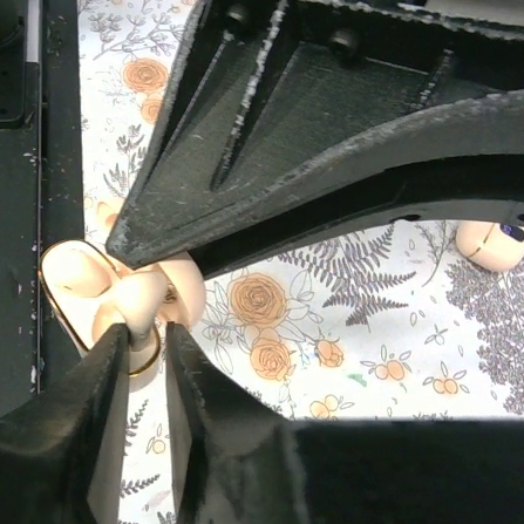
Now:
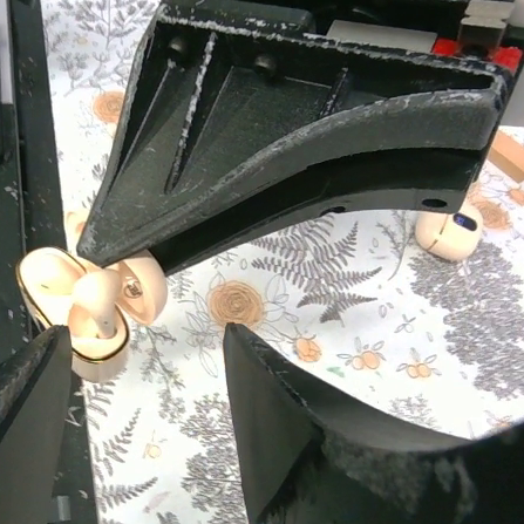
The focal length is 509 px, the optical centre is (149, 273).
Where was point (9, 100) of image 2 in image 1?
[35, 59]
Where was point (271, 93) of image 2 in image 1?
[347, 76]
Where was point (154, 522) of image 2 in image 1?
[153, 521]
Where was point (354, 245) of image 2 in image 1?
[389, 246]
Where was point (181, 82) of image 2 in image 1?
[237, 58]
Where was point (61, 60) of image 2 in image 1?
[93, 20]
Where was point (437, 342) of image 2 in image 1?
[469, 358]
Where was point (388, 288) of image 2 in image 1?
[421, 295]
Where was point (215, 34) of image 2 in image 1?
[285, 1]
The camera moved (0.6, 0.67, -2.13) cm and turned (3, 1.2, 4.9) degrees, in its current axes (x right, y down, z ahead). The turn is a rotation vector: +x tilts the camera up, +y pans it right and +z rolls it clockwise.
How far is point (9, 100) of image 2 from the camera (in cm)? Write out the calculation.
Same point in image 1: (35, 59)
Lens distortion: small
With the camera's turn undone = (35, 59) rotated by (-3, -1.2, -4.9) degrees = (10, 99)
Parallax in x = 10 - 9 = 1 px, too small to triangulate
Depth: about 45.1 cm
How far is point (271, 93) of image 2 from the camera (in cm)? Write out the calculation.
Same point in image 1: (347, 76)
Lens distortion: small
With the camera's turn undone = (347, 76) rotated by (-3, -1.2, -4.9) degrees = (315, 92)
Parallax in x = 315 - 271 = 44 px
Pixels from centre = 315 - 149 = 166 px
Depth = (focal length * move right - pixels from centre * move ahead) / parallax = (509 * 0.6 - 166 * (-2.13)) / 44 = (305.4 - (-353.58)) / 44 = 658.98 / 44 = 15.0 cm
